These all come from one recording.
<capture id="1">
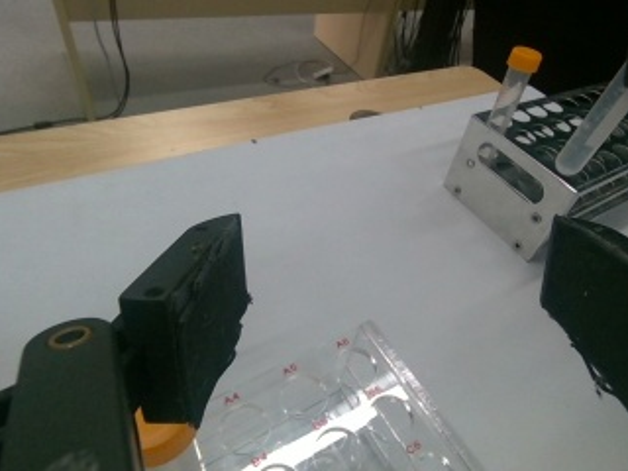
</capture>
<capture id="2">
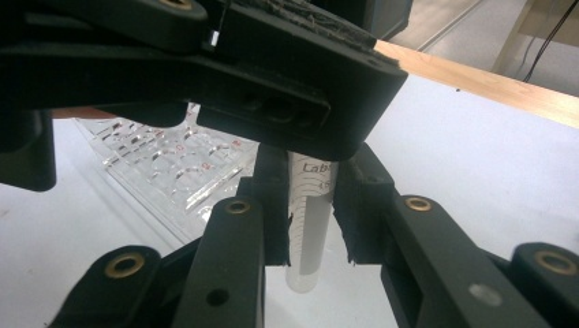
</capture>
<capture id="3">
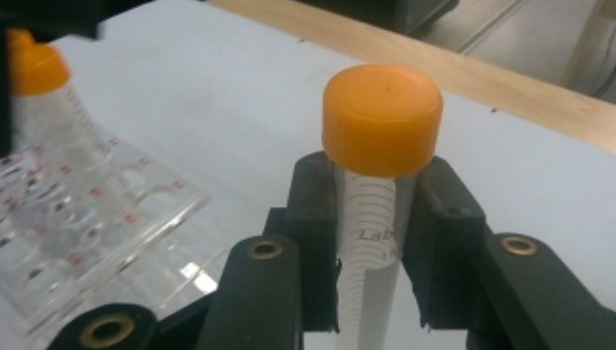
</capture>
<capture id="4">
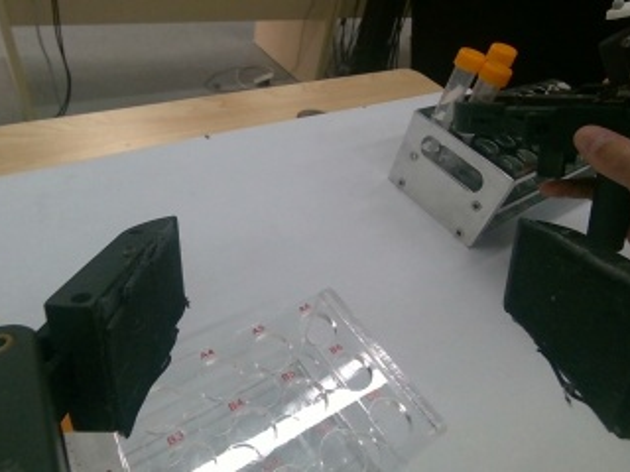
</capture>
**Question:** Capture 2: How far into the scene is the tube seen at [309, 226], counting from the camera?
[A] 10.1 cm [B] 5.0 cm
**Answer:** [A] 10.1 cm

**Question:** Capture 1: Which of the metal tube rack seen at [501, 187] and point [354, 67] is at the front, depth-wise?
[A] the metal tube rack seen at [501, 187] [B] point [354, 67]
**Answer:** [A] the metal tube rack seen at [501, 187]

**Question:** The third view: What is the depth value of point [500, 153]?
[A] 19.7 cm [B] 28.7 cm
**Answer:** [B] 28.7 cm

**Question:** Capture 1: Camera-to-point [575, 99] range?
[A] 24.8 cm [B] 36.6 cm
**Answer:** [B] 36.6 cm

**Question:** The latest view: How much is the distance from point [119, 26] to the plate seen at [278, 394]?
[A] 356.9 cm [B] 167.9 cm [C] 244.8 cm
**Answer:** [C] 244.8 cm

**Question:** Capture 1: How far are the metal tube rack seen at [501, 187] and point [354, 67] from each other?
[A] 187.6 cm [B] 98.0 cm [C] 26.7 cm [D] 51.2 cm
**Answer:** [A] 187.6 cm

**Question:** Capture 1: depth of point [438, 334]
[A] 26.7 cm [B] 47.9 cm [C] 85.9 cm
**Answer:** [A] 26.7 cm

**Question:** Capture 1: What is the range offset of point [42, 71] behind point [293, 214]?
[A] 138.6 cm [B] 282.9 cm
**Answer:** [A] 138.6 cm

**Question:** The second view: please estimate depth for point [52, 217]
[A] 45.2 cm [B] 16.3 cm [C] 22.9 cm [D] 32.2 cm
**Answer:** [C] 22.9 cm

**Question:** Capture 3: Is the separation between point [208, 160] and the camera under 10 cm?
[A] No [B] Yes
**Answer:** [A] No

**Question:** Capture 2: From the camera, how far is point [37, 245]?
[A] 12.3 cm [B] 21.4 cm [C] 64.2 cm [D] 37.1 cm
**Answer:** [B] 21.4 cm

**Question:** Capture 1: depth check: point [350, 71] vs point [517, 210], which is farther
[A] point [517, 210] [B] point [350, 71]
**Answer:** [B] point [350, 71]

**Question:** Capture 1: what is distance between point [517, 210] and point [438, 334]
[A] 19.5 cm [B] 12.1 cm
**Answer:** [B] 12.1 cm

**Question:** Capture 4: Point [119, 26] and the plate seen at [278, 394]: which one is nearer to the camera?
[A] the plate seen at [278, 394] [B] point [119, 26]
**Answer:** [A] the plate seen at [278, 394]

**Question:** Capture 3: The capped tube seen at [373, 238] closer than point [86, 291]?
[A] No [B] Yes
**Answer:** [B] Yes

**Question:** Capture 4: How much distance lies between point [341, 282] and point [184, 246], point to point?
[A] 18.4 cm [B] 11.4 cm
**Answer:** [B] 11.4 cm

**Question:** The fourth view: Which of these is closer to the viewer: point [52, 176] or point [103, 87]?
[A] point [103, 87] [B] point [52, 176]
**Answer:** [B] point [52, 176]

